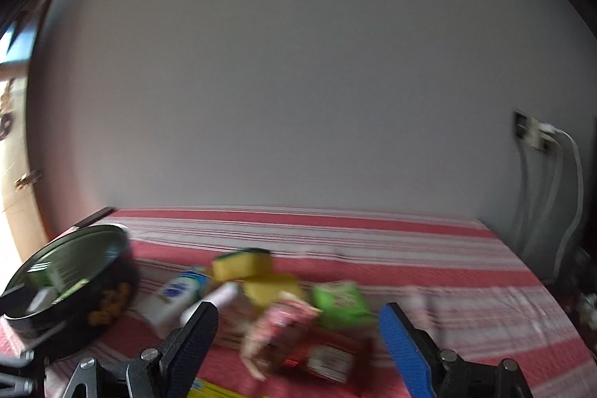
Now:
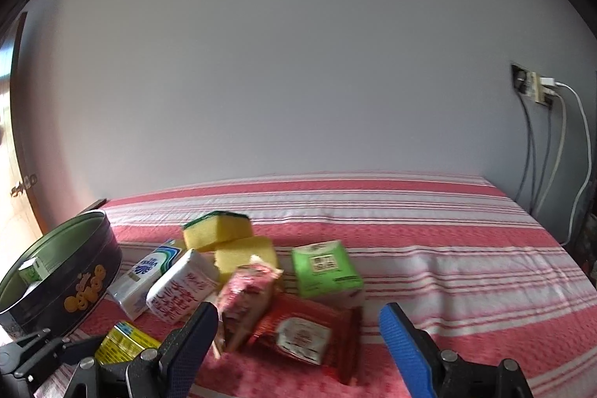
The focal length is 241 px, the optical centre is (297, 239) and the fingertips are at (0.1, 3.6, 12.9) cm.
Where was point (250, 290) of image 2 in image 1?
[293, 324]
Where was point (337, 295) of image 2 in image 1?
[354, 327]
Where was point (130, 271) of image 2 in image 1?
[157, 291]
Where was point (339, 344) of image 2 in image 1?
[357, 367]
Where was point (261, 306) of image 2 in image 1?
[298, 336]
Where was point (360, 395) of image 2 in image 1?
out of view
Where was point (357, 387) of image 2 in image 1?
out of view
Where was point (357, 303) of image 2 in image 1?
[368, 334]
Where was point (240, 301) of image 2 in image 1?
[285, 333]
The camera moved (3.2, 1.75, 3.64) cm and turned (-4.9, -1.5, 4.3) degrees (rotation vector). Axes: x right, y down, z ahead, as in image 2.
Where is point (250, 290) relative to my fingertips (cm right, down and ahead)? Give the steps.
Match in image 1: (293, 324)
Lens distortion: small
Without the rotation = (293, 324) rotated by (4.9, 1.5, -4.3) degrees = (305, 301)
Disparity in x = 305 - 250 = 55 px
Pixels from centre = 305 - 297 = 8 px
Depth = (focal length * move right - pixels from centre * move ahead) / disparity = (241 * 3.2 - 8 * 3.64) / 55 = (771.2 - 29.12) / 55 = 742.08 / 55 = 13.5 cm
Right of the camera: about -2.7 cm
Down from the camera: about 3.0 cm
Offset = (right, down, depth) - fingertips = (-2.7, 3.0, 13.5) - (0.1, 3.6, 12.9) = (-2.8, -0.6, 0.6) cm
Is that point where the fingertips would close? maybe
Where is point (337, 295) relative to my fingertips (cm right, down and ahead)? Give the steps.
Match in image 1: (354, 327)
Lens distortion: too large to triangulate
Depth by eye: about 16.8 cm
Right of the camera = (x - centre x) * depth / focal length = (337 - 297) * 16.8 / 241 = 2.8 cm
Down from the camera = (y - centre y) * depth / focal length = (295 - 239) * 16.8 / 241 = 3.9 cm
Offset = (right, down, depth) - fingertips = (2.8, 3.9, 16.8) - (0.1, 3.6, 12.9) = (2.7, 0.3, 3.9) cm
Is that point where the fingertips would close? no
